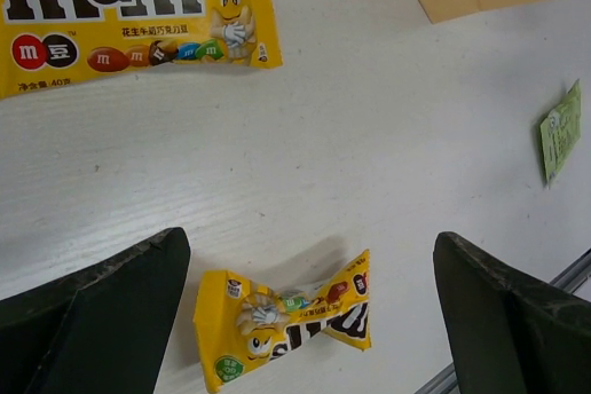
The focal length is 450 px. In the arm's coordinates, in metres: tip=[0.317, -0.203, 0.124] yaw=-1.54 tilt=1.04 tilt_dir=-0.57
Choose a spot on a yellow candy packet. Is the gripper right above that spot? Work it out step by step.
Yellow candy packet: at (247, 323)
Going straight down, the gripper lands at: (169, 209)
Offset right in the picture ≈ 0.025 m
Offset up in the picture ≈ -0.058 m
Picture right, in the arm's axes = (cos(yaw), sin(yaw)) = (cos(-1.54), sin(-1.54)) = (0.031, -1.000)
Picture up, in the arm's axes = (-sin(yaw), cos(yaw)) = (1.000, 0.031)
Move = offset right × picture right + offset up × picture up = 0.025 × (0.031, -1.000) + (-0.058) × (1.000, 0.031) = (-0.057, -0.027) m
Goal = tip + move = (0.317, -0.203) + (-0.057, -0.027) = (0.260, -0.230) m
Length of the move = √((-0.057)² + (-0.027)²) = 0.063 m
Lined up (within 0.02 m)? 0.063 ≥ 0.02, so no
